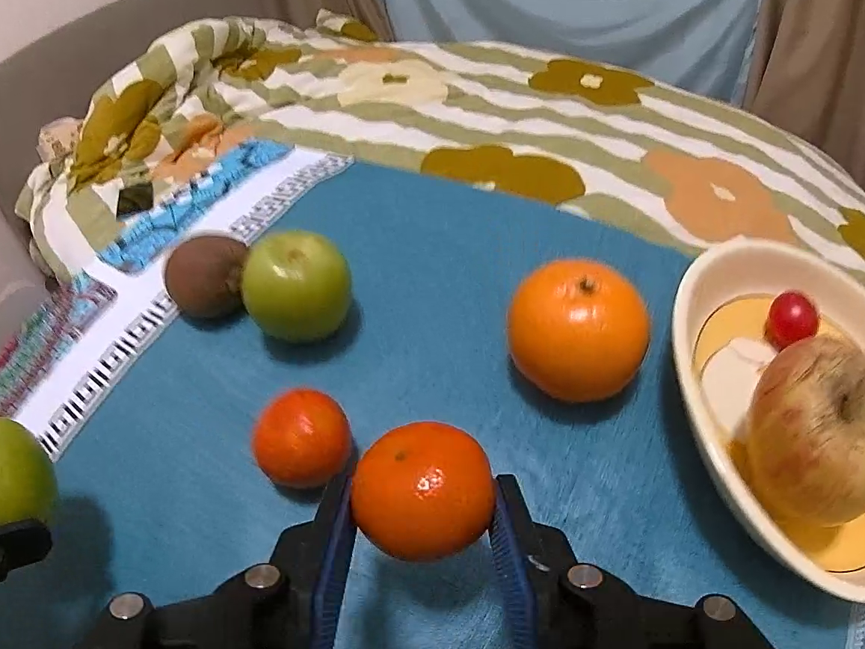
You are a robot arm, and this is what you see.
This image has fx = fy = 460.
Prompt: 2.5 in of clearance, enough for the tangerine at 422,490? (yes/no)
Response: yes

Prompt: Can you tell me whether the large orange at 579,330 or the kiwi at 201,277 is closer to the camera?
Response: The large orange, it seems.

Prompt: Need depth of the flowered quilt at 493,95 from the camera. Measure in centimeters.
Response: About 83 cm from the camera.

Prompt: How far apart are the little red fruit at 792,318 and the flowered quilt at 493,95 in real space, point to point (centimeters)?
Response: Straight line: 86 cm.

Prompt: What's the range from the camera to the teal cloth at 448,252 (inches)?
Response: The depth is 10 in.

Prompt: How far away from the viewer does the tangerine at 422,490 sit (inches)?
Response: I'd estimate 4 in.

